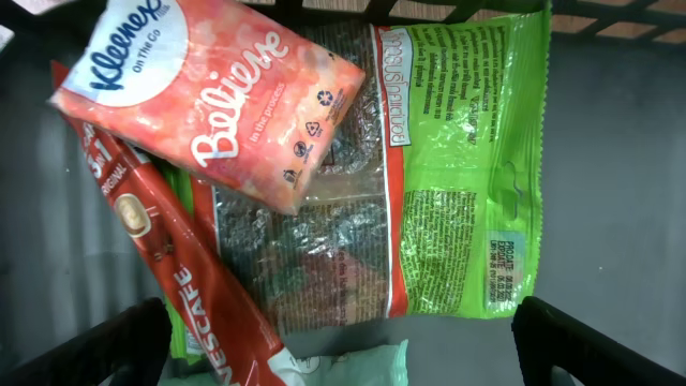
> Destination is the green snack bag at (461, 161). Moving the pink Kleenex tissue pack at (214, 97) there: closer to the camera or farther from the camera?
farther
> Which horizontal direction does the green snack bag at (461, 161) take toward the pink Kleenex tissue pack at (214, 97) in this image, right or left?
left
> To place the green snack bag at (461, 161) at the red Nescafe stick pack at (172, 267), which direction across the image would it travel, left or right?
left
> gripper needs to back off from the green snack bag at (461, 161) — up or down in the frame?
down
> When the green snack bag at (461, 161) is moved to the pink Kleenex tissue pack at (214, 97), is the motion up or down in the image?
up
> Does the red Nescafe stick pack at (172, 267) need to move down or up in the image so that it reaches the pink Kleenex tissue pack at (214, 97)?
up
